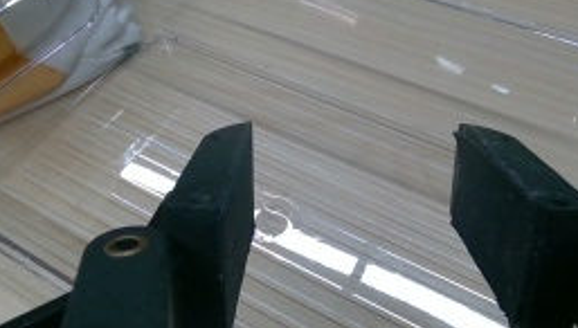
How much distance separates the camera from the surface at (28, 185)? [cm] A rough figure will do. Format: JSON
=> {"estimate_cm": 23}
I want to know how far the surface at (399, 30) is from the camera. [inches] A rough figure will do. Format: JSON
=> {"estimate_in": 12}
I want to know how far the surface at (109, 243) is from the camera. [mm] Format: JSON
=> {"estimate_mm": 71}
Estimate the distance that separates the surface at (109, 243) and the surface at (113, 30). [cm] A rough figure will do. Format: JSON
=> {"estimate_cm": 22}
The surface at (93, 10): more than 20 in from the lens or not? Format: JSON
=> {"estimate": false}
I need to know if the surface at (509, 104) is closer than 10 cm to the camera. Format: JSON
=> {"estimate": false}
